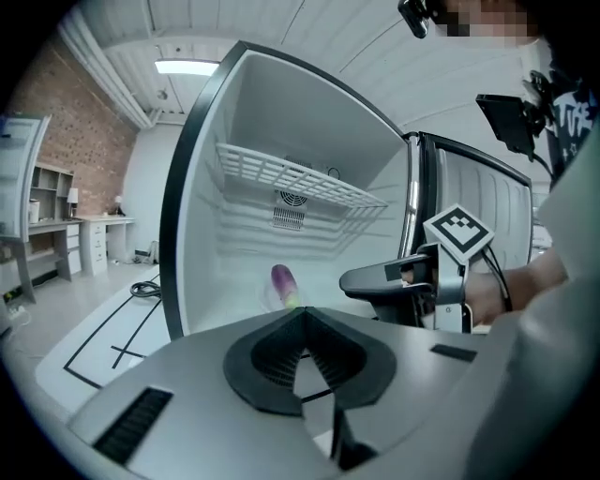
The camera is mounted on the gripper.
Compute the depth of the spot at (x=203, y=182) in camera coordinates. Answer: 149 mm
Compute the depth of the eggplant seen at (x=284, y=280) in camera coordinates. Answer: 281 mm
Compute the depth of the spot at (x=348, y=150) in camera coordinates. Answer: 328 mm
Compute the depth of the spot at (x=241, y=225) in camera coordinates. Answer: 333 mm
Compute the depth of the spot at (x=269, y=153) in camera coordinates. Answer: 327 mm
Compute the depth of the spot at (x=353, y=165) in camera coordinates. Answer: 384 mm
